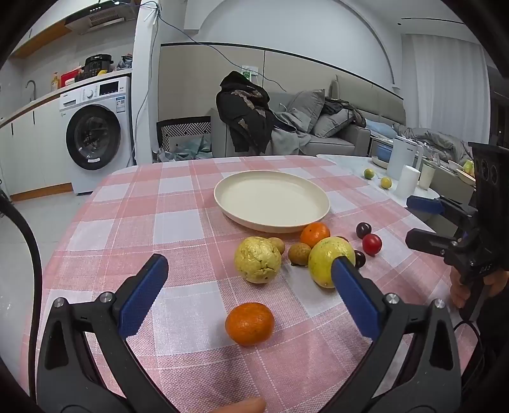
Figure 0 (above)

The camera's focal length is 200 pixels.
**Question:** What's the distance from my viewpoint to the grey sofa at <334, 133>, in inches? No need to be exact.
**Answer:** 63 in

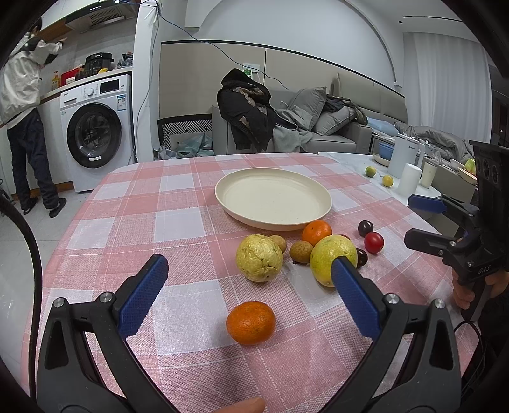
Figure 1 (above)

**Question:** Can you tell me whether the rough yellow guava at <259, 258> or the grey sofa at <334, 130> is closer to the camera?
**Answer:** The rough yellow guava

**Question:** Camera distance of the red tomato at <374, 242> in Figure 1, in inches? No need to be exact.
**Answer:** 9 in

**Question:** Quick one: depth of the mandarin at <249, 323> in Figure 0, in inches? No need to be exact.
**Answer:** 5 in

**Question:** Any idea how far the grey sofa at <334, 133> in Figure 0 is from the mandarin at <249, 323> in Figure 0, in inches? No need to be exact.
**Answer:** 71 in

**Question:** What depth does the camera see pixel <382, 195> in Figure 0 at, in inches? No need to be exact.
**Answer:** 16 in

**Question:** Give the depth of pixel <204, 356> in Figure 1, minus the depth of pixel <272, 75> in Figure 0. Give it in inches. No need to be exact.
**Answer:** -63 in

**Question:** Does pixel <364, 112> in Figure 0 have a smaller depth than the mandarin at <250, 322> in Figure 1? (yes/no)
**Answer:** No

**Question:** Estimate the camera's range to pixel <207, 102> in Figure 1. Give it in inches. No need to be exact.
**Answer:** 66 in

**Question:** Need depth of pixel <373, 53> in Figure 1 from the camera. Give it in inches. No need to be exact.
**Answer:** 72 in

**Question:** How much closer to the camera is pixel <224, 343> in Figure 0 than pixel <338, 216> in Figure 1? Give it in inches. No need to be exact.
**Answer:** 7 in

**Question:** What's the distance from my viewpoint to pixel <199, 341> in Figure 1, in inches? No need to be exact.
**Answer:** 5 in

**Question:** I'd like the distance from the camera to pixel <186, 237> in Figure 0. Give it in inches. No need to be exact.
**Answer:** 10 in

